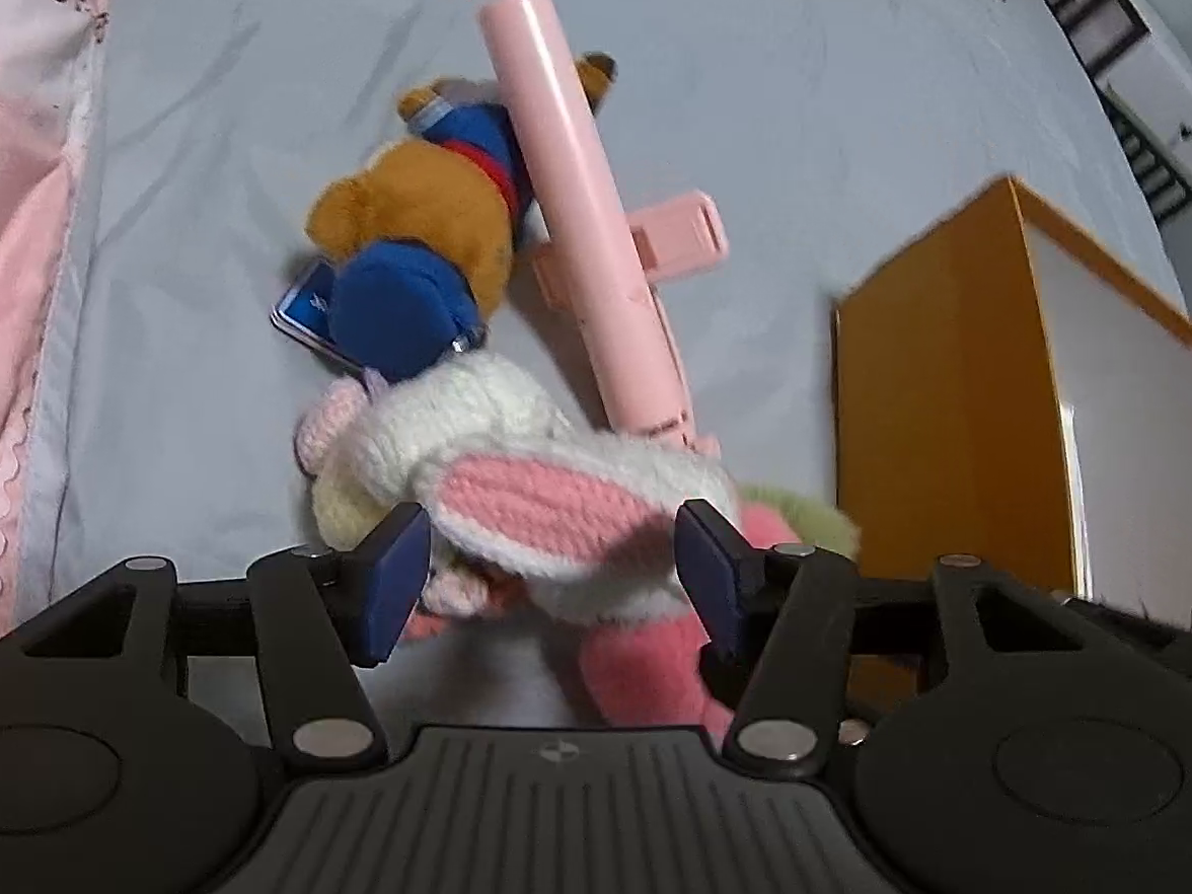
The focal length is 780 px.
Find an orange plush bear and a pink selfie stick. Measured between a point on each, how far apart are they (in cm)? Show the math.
Orange plush bear: at (423, 230), depth ≈ 21.9 cm
Pink selfie stick: at (585, 230), depth ≈ 25.1 cm
Gap across the image ≈ 4.8 cm
Depth gap = 25.1 - 21.9 = 3.2 cm
Straight-line distance = sqrt(gap across the image^2 + depth gap^2) = sqrt(4.8^2 + 3.2^2) = 5.8 cm
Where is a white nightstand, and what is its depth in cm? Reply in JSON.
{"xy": [1163, 88], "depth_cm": 88.6}
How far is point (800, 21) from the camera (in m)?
0.489
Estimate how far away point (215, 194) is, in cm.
25.2
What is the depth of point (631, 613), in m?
0.184
